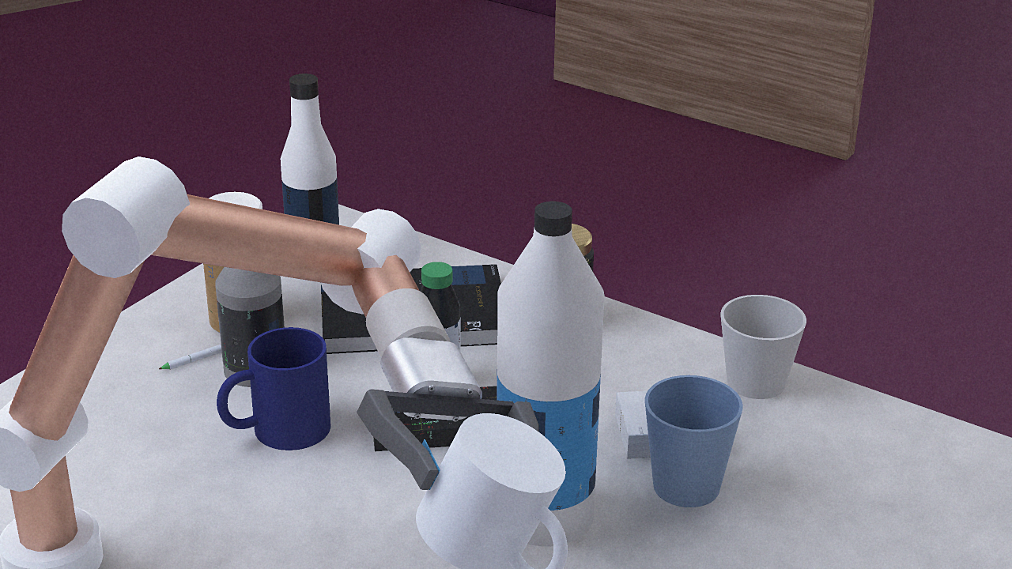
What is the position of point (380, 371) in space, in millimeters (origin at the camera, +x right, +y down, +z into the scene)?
(-128, 88, 1635)

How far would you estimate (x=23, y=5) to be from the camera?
4.139 m

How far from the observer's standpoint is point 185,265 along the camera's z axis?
3.044 metres

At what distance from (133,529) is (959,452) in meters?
0.772

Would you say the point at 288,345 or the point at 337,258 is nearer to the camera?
the point at 337,258

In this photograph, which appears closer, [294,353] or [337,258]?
[337,258]

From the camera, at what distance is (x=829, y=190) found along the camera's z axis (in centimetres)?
333.1

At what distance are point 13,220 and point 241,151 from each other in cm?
51.7

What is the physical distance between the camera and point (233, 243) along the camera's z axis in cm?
120.2

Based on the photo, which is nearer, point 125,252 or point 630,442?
point 125,252

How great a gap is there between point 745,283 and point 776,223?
25.2 cm

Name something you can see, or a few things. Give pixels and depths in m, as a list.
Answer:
- cup (759,356): 1.563 m

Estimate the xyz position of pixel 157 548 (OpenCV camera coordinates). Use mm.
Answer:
(-304, 230, 1397)

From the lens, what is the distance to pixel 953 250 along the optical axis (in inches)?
122.85

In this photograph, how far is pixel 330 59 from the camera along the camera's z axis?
12.774ft

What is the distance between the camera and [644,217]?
10.575 feet

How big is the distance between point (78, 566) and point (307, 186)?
1.748 feet

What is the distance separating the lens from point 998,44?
401.7 cm
